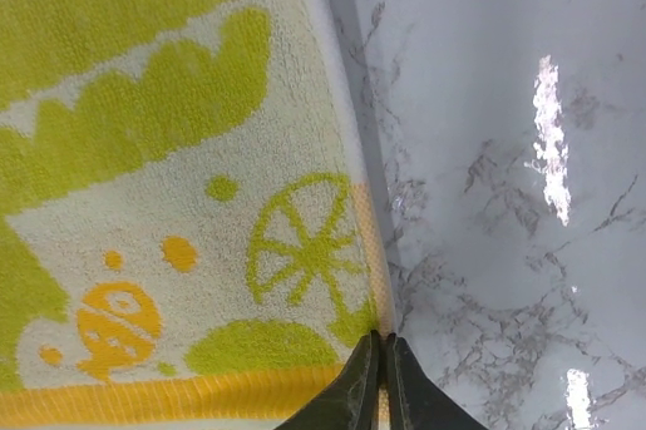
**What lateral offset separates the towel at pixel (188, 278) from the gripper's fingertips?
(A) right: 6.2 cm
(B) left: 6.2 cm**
B

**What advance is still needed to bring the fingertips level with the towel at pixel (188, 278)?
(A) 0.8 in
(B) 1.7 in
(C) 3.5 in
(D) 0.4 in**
A

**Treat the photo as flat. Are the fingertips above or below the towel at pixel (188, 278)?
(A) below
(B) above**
A

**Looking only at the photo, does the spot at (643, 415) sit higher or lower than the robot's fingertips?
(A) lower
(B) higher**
A

